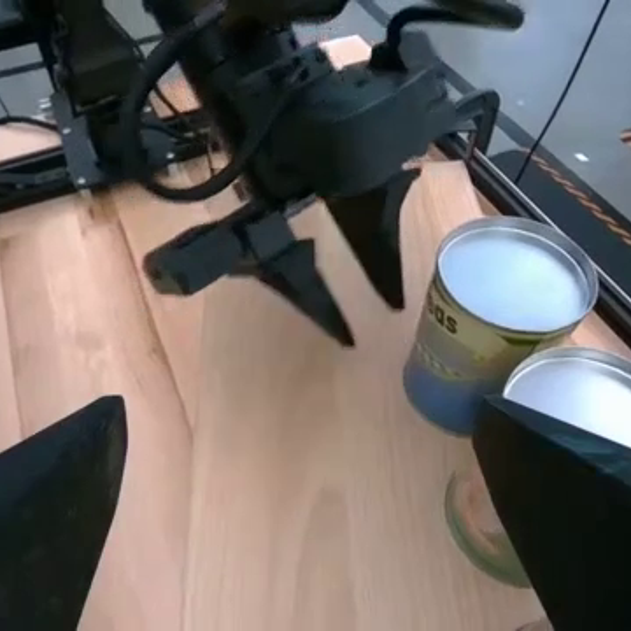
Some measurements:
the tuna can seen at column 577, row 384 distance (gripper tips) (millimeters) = 163
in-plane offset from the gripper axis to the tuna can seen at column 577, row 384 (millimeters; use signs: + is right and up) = 117, -47
